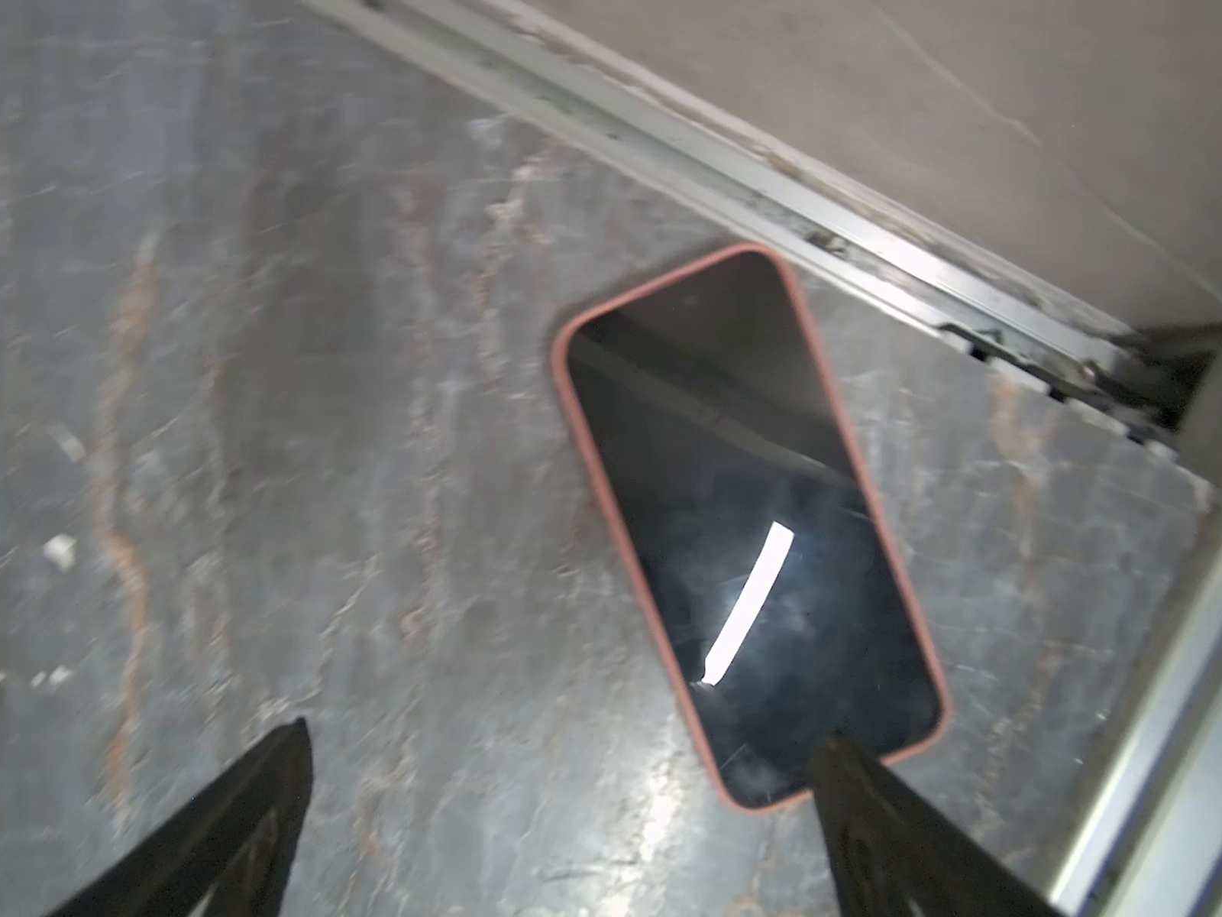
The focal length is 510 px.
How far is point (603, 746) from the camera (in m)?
0.165
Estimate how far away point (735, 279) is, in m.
0.151
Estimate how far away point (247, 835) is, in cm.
7.6
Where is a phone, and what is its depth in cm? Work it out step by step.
Pixel: (741, 516)
Edge pixels: (630, 574), (867, 481)
Apparent span = √((867 - 630)² + (574 - 481)²) = 255 px
True span ≈ 7.4 cm
Distance = focal length × true span / apparent span = 510 × 7.4 / 255 = 14.8 cm
